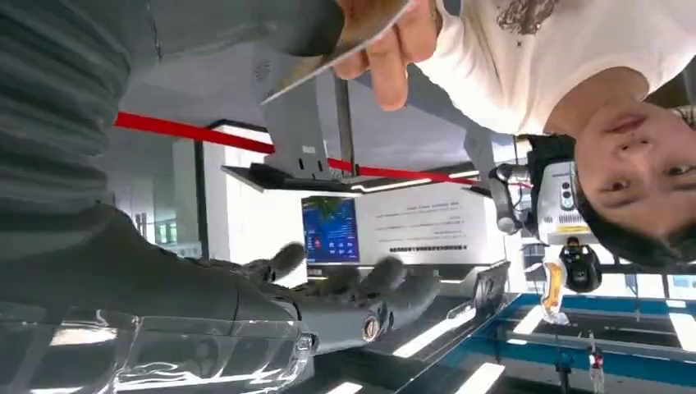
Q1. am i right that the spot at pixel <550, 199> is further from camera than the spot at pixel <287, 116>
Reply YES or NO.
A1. YES

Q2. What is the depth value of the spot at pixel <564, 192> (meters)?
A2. Maybe 1.53 m.

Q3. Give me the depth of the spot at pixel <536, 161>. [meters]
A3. That's 1.65 m.

